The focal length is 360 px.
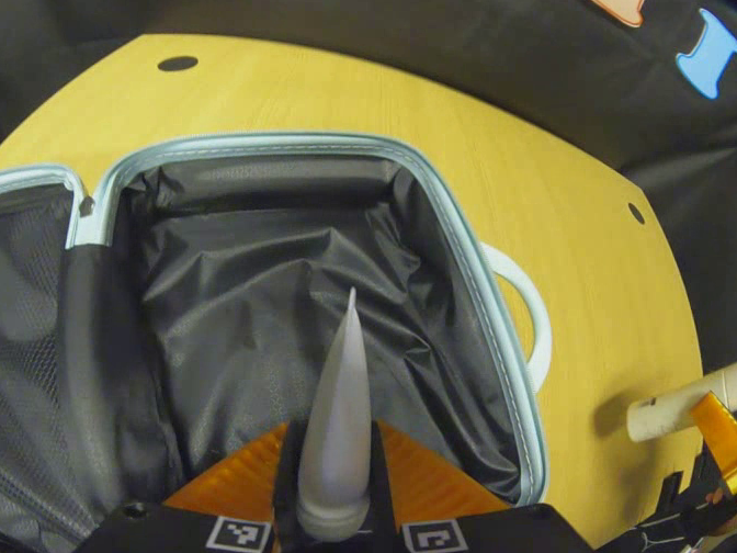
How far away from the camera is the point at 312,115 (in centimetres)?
35.2

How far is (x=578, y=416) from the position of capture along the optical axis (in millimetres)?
274

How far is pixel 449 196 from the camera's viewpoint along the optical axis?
238mm

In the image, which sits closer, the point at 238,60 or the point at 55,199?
the point at 55,199

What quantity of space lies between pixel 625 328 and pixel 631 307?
0.174 ft

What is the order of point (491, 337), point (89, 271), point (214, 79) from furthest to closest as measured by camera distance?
point (214, 79) > point (491, 337) > point (89, 271)

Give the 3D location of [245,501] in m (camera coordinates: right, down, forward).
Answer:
(-0.033, 0.070, 0.073)

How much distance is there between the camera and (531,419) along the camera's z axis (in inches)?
6.80

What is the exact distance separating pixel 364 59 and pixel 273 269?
1.521 feet

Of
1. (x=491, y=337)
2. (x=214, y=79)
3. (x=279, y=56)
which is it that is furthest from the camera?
(x=279, y=56)

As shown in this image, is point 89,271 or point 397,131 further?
point 397,131

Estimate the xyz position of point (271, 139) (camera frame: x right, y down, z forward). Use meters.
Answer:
(-0.062, -0.103, 0.209)

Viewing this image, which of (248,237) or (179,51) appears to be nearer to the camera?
(248,237)

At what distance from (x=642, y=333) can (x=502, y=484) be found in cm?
38.4

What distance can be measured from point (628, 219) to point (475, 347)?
1.938 feet

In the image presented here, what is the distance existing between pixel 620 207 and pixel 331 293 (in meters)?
0.64

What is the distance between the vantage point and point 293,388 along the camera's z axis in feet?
0.64

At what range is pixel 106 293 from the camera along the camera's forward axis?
13.5 cm

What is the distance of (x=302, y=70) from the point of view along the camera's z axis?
1.325 ft

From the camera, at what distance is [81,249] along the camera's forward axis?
0.13 metres

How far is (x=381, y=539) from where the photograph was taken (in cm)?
6.0

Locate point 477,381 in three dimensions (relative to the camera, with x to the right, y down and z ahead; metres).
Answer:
(0.069, 0.072, 0.201)

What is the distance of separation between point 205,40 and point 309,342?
54.8 centimetres
